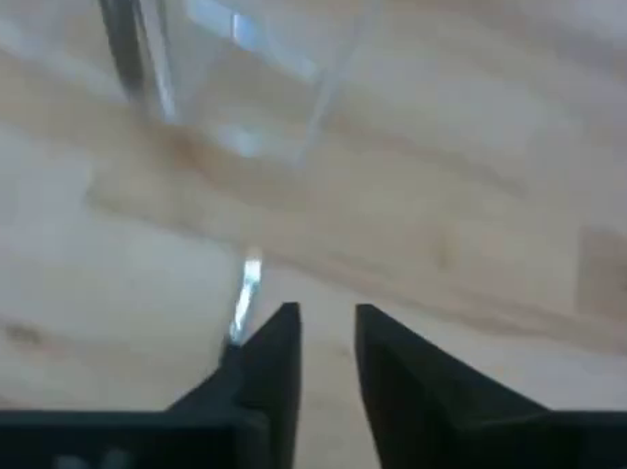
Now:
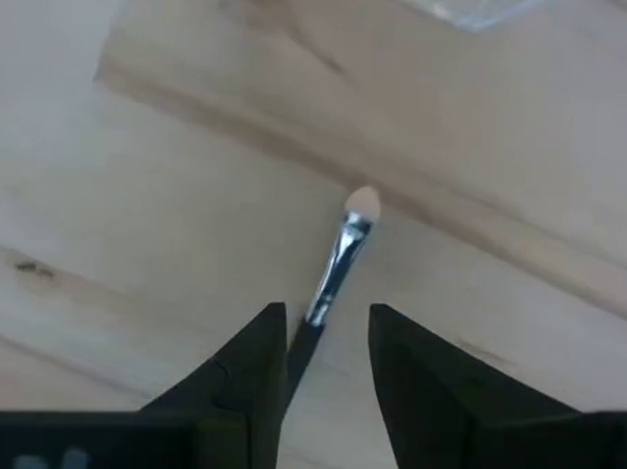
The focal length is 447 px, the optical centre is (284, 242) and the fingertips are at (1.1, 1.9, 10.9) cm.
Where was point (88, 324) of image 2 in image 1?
[63, 375]
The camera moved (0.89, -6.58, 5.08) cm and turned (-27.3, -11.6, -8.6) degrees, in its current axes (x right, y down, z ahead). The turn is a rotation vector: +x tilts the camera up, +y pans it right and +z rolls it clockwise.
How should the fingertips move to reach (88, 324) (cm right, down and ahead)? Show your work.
Match in image 1: (63, 375)
Lens distortion: small
With the camera's turn undone = (63, 375) rotated by (27.3, 11.6, 8.6) degrees = (169, 130)
Disparity in y = 130 - 324 = -194 px
Pixels from centre = 130 - 242 = -112 px
Depth = (focal length × move down - pixels from centre × move ahead) / disparity = (447 × (-6.58) - (-112) × 5.08) / (-194) = (-2941.26 - (-568.96)) / (-194) = -2372.3 / (-194) = 12.2 cm
Right of the camera = (x - centre x) × depth / focal length = (88 - 284) × 12.2 / 447 = -5.3 cm
Down from the camera = (y - centre y) × depth / focal length = (324 - 242) × 12.2 / 447 = 2.2 cm
Offset = (right, down, depth) - fingertips = (-5.3, 2.2, 12.2) - (1.1, 1.9, 10.9) = (-6.4, 0.3, 1.3) cm
Between the fingers? no
